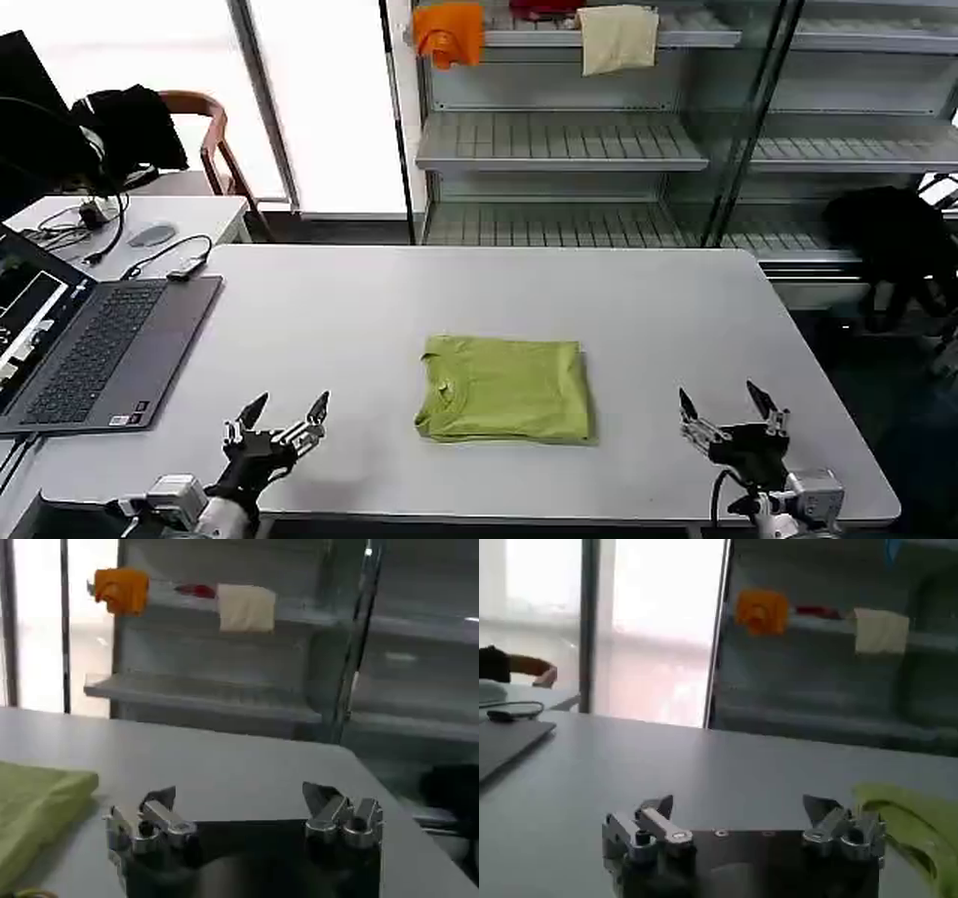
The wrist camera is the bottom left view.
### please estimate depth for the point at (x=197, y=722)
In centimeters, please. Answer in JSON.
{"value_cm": 157.4}

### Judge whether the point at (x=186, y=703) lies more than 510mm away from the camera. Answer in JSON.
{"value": true}

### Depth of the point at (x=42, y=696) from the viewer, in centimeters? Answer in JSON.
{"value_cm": 183.7}

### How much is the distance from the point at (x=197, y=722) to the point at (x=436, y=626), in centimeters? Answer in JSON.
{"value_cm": 106.5}

